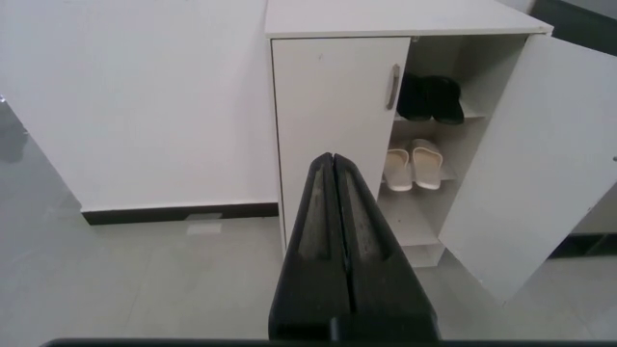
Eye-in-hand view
> Where along the depth axis is pixel 202,313, counting from the camera? [millimeters]
1061 millimetres
> nearer the camera? pixel 62,190 or pixel 37,59
pixel 37,59
> Which object, pixel 462,179 or pixel 436,294, has more distance to the camera?
pixel 436,294
> Tell me how far it is between pixel 462,179 and pixel 37,59. [millimeters]
1271 millimetres
> For this image, is pixel 485,94 less than 430 millimetres away from the camera?
no
> Kindly provide the distance between pixel 40,34 and pixel 485,94. [millimeters]
1194 millimetres
